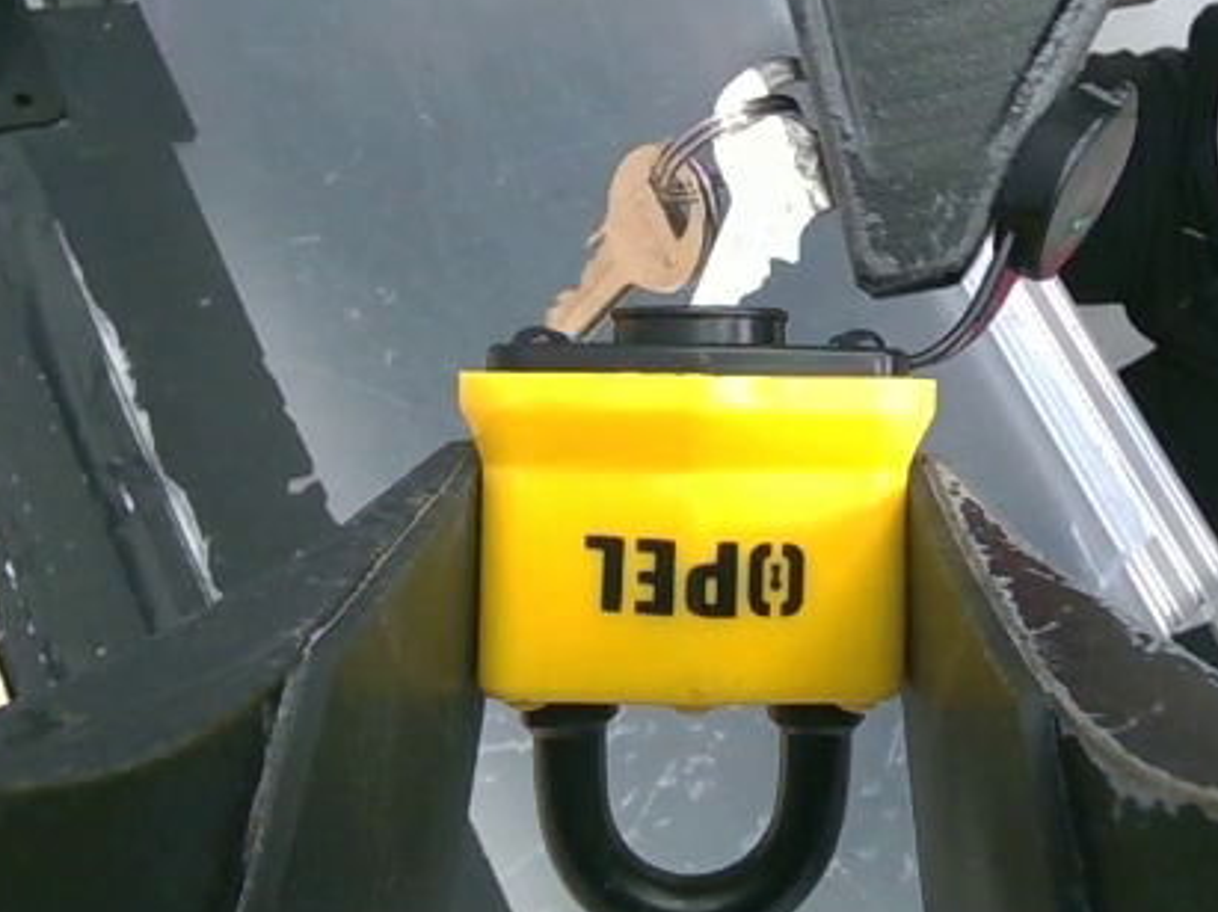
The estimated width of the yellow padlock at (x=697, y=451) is 4.1 centimetres.
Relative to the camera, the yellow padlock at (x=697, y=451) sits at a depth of 12.4 centimetres.
